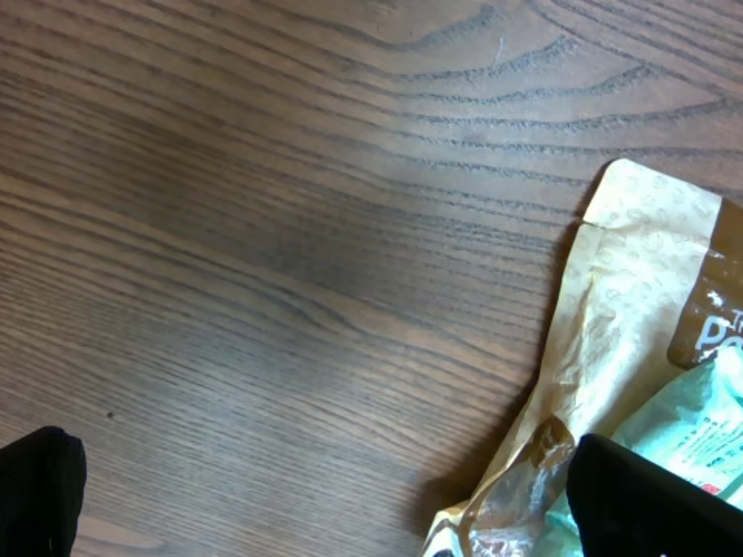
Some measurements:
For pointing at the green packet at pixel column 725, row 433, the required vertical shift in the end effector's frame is down.
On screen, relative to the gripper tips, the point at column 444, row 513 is lower.
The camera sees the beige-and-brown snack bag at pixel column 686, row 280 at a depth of 188 millimetres.
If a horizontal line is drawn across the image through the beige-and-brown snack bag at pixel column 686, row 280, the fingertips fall below it.
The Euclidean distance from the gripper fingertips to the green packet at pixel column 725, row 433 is 151 millimetres.
